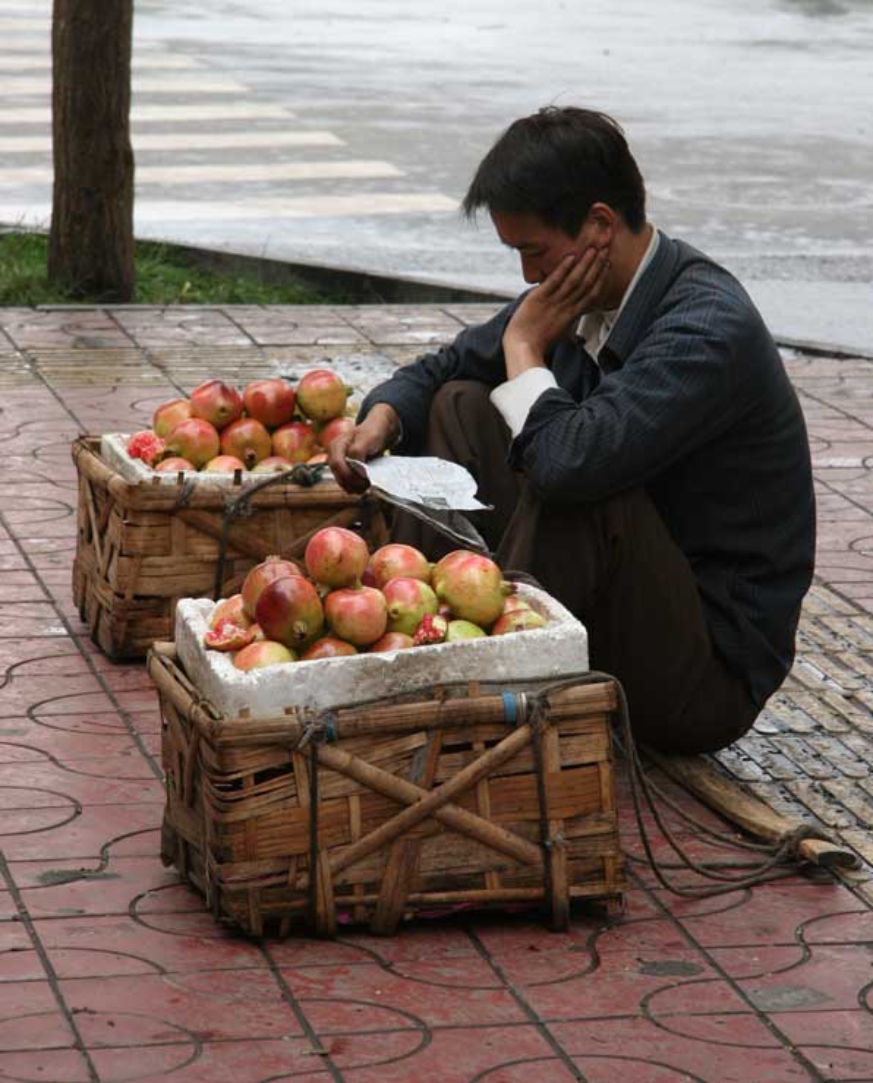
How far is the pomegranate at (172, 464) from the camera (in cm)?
984.4
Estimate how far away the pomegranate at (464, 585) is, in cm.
759.8
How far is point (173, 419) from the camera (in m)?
10.203
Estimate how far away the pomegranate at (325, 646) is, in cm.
735.5
